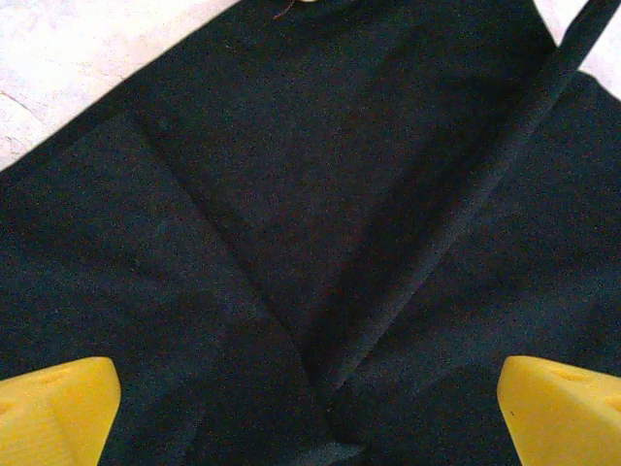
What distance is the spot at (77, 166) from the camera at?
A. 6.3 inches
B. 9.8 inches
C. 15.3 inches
A

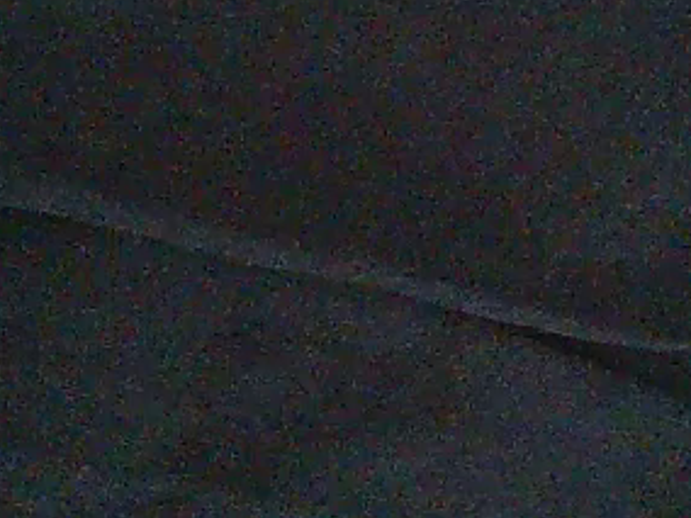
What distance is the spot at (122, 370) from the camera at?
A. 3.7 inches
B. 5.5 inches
B

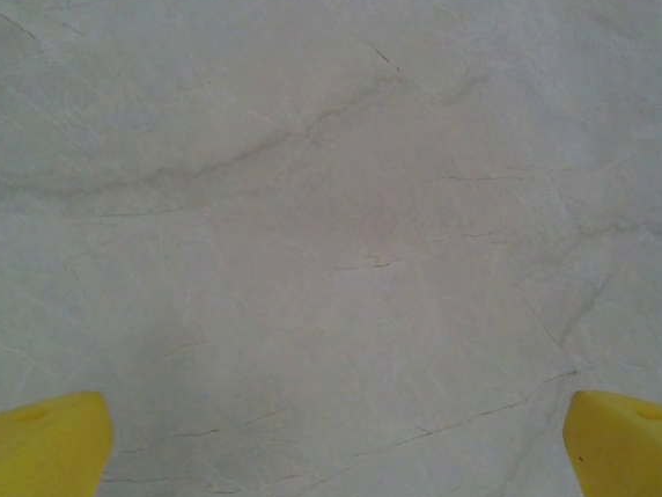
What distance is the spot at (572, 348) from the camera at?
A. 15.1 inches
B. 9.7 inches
B

